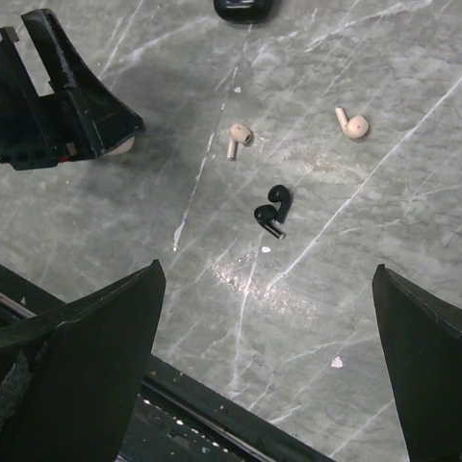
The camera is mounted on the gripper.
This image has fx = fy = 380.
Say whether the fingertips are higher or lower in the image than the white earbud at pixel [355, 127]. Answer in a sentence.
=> The fingertips are lower in the image.
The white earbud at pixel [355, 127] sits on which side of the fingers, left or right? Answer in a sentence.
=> With respect to the fingers, the white earbud at pixel [355, 127] is located on the right.
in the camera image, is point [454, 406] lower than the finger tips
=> Yes.
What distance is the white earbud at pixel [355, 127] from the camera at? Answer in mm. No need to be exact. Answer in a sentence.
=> From the lens, the white earbud at pixel [355, 127] is about 287 millimeters away.
